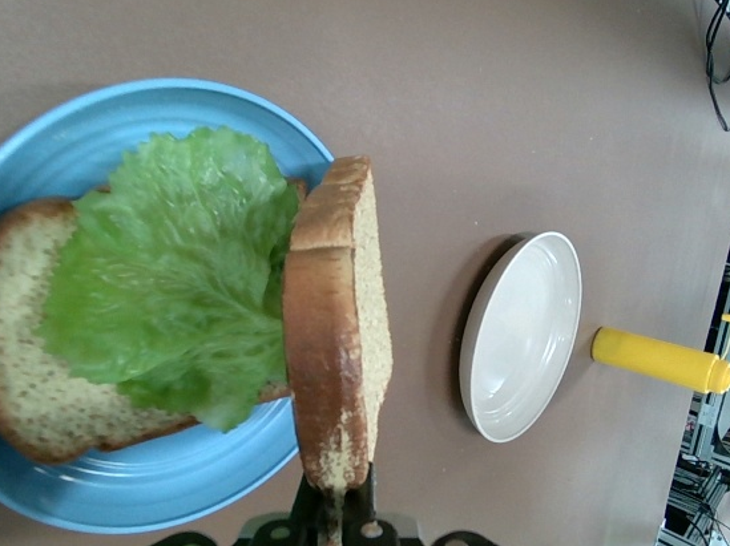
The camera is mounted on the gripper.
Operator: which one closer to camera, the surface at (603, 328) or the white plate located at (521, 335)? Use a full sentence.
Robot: For the surface at (603, 328) versus the white plate located at (521, 335), closer to the camera is the white plate located at (521, 335).
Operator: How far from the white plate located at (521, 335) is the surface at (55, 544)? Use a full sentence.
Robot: distance from the surface at (55, 544) to the white plate located at (521, 335) is roughly 41.2 centimetres
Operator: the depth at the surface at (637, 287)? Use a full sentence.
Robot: The photo places the surface at (637, 287) at a depth of 76.9 centimetres.
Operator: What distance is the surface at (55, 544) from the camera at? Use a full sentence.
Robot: Seen from the camera, the surface at (55, 544) lies at a depth of 22.8 centimetres.
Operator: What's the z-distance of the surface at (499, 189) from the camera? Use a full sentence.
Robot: The z-distance from the camera to the surface at (499, 189) is 43.3 centimetres.
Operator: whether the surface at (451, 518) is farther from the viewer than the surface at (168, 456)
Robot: Yes.
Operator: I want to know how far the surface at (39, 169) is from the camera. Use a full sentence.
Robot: From where the picture was taken, the surface at (39, 169) is about 18.8 centimetres away.
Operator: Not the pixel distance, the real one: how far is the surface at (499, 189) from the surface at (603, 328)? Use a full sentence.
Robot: The straight-line distance between the surface at (499, 189) and the surface at (603, 328) is 35.5 centimetres.
